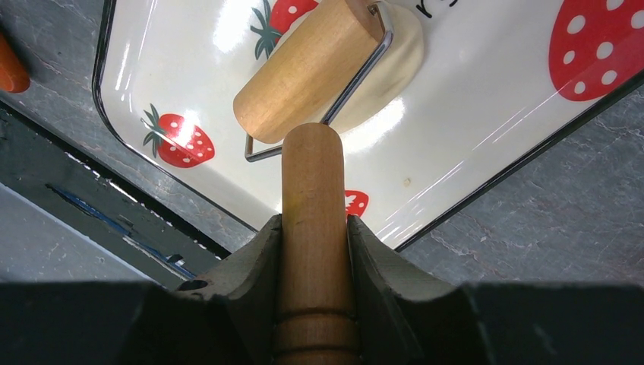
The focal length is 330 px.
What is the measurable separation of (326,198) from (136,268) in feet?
1.232

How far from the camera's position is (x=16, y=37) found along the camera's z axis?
0.256 metres

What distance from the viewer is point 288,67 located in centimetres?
17.1

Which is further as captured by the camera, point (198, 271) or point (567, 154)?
point (198, 271)

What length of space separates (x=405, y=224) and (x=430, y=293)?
0.204 m

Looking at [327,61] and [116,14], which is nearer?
[327,61]

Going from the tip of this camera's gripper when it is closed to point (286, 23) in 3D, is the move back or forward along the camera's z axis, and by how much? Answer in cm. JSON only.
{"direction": "forward", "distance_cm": 4.7}

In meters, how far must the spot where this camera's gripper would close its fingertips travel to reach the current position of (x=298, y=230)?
0.030

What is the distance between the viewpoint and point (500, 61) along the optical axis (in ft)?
0.593

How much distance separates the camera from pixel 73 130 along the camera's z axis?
0.301 m

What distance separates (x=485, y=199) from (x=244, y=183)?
19.1 centimetres

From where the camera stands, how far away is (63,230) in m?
0.399

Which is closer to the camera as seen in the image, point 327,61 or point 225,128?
point 327,61

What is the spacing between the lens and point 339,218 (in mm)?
126

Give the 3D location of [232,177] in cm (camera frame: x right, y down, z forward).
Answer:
(-7.6, -0.6, 28.1)

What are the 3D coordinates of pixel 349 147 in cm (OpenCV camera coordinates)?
(2.1, -2.6, 23.5)

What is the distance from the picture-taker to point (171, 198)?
321mm

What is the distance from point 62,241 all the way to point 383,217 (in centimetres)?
40.9

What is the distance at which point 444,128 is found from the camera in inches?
8.26

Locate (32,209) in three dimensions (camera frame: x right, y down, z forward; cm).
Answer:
(-34.5, 3.1, 38.9)

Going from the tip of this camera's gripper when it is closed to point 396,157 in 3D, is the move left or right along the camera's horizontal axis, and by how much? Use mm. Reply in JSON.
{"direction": "right", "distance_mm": 55}

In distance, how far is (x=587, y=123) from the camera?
0.190m

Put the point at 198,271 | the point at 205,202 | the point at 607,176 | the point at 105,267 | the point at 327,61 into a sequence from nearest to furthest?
1. the point at 327,61
2. the point at 607,176
3. the point at 205,202
4. the point at 198,271
5. the point at 105,267

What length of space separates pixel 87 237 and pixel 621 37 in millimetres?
510

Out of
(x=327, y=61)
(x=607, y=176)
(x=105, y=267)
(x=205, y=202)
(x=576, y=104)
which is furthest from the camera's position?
(x=105, y=267)

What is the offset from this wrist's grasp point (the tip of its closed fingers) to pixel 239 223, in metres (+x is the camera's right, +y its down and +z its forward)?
(-0.077, 0.022, 0.168)

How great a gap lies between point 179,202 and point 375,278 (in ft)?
0.944
